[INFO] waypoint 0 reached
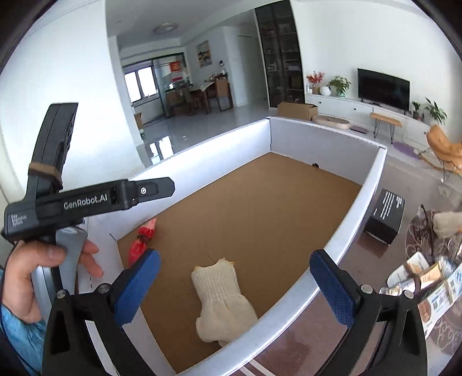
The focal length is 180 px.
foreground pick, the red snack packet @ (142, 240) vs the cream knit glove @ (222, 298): the cream knit glove
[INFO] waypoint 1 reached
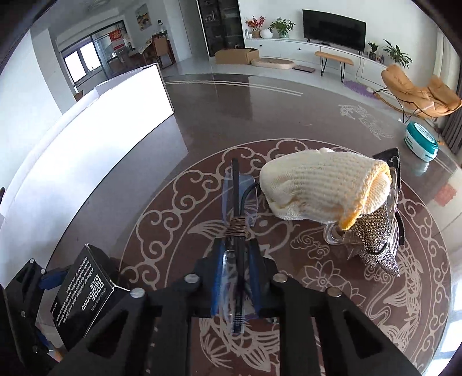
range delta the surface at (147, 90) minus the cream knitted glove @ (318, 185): 0.4 feet
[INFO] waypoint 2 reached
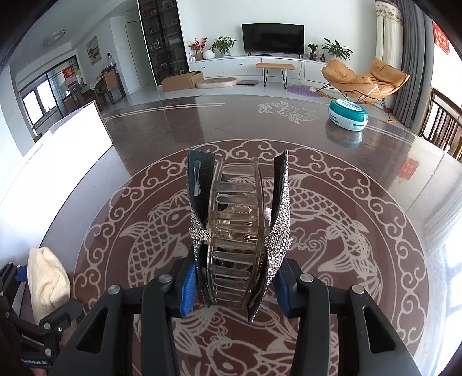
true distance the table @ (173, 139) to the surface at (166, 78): 9.5 feet
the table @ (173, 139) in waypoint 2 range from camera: 0.8 feet
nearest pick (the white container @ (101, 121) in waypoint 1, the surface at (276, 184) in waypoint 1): the surface at (276, 184) in waypoint 1
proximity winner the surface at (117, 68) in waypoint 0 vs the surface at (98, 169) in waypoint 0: the surface at (98, 169) in waypoint 0
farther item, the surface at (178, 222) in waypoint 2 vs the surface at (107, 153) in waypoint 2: the surface at (107, 153) in waypoint 2
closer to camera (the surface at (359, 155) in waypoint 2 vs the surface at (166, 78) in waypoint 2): the surface at (359, 155) in waypoint 2
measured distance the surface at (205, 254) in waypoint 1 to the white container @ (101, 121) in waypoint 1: 0.7 feet
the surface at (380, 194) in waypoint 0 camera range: 0.8 feet
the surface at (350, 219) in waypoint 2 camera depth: 0.4 feet
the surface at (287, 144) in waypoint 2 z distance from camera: 0.7 feet
